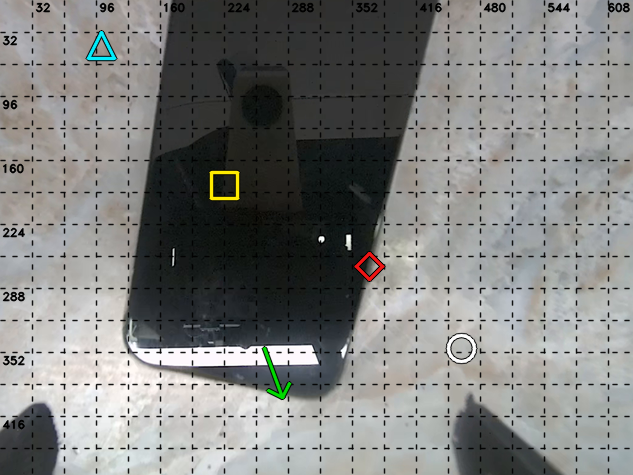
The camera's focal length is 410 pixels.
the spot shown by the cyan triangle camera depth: 10.7 centimetres.
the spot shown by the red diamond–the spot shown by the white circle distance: 4.7 centimetres.
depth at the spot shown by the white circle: 14.9 centimetres.
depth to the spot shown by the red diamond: 12.7 centimetres.
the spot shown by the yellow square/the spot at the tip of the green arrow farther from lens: The spot at the tip of the green arrow.
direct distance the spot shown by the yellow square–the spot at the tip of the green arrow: 7.2 centimetres.
